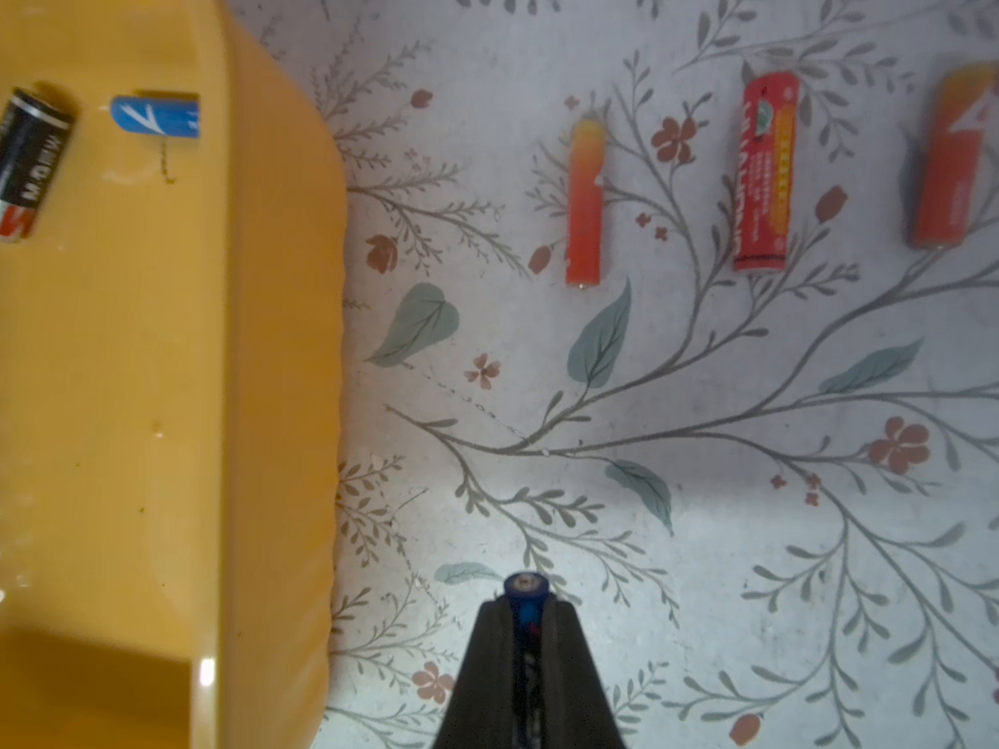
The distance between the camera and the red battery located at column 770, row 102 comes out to 116 mm.
